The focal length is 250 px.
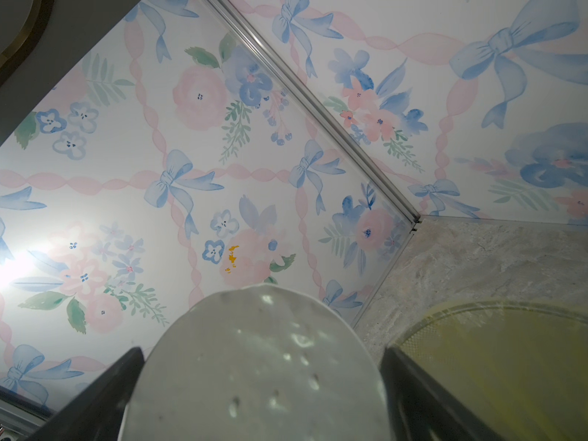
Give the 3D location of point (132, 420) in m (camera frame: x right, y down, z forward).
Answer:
(-0.046, 0.053, 0.066)

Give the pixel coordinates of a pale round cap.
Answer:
[255,362]

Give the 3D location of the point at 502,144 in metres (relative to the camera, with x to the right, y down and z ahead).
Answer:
(0.383, -0.132, 0.502)

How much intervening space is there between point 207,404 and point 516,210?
748 mm

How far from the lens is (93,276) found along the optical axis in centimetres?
52.2

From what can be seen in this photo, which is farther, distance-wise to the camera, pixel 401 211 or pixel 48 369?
pixel 401 211

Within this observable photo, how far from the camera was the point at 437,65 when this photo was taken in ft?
1.500

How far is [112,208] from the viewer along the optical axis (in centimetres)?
52.3

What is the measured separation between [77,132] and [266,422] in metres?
0.657

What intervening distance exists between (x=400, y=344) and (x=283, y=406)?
0.956 ft

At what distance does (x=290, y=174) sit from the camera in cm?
71.9

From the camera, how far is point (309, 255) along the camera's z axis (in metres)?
0.760

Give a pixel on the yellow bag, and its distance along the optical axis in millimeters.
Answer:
(503, 362), 279 millimeters

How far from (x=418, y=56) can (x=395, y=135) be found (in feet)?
0.634

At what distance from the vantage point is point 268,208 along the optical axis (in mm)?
692

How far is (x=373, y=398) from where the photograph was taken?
0.262 feet

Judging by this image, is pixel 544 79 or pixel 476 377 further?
pixel 544 79

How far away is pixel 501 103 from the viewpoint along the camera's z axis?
0.448 m
